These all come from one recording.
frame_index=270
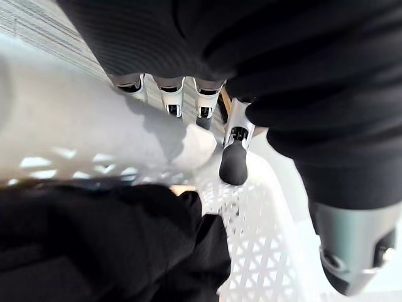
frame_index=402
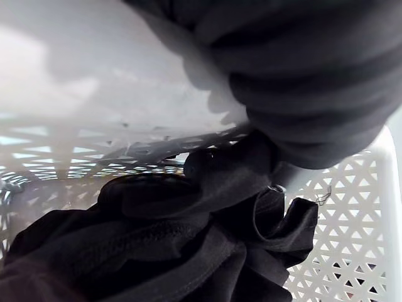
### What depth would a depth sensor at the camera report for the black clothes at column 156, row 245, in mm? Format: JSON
{"answer_mm": 70}

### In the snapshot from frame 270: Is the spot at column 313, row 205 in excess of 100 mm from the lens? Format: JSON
{"answer": false}

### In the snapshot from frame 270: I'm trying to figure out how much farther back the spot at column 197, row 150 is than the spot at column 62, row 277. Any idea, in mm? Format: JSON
{"answer_mm": 35}

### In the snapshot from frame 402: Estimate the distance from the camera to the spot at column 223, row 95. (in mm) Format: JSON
{"answer_mm": 62}

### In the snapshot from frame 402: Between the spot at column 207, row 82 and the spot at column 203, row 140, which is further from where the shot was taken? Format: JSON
{"answer": "spot at column 203, row 140"}

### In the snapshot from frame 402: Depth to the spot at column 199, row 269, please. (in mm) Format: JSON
{"answer_mm": 72}

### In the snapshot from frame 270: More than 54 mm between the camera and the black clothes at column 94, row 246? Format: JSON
{"answer": true}

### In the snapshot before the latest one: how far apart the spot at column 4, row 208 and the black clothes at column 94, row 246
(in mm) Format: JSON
{"answer_mm": 40}

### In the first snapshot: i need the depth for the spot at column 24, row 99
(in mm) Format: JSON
{"answer_mm": 68}

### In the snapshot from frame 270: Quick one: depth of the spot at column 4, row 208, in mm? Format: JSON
{"answer_mm": 78}

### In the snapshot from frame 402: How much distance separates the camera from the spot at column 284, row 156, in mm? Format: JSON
{"answer_mm": 78}

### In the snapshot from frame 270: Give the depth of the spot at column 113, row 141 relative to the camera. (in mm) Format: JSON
{"answer_mm": 94}

